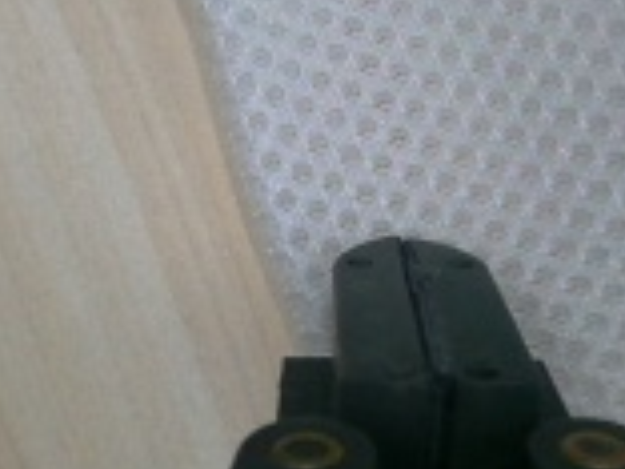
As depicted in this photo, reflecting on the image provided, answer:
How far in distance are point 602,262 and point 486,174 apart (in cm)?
1.8

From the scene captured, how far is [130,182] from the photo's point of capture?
11.7cm

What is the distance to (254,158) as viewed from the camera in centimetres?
11.5

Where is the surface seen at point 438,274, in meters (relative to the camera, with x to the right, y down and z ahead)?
(0.013, 0.004, 0.087)

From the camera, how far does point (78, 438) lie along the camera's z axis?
116 mm

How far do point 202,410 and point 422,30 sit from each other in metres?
0.057

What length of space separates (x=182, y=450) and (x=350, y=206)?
0.039 m

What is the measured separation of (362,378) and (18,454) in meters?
0.069

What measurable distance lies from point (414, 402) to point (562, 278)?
0.051m

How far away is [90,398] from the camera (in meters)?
0.116

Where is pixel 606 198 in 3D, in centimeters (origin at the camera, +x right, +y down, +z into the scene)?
(3.7, -0.5, 11.0)

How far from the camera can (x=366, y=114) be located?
114 millimetres

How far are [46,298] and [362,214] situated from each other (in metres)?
0.044

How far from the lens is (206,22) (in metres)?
0.117

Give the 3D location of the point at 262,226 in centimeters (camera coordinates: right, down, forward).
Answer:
(-0.6, -0.1, 11.5)

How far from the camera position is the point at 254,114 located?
11.6 cm

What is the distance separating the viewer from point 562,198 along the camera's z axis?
0.361 feet

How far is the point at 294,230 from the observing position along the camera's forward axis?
11.4 centimetres
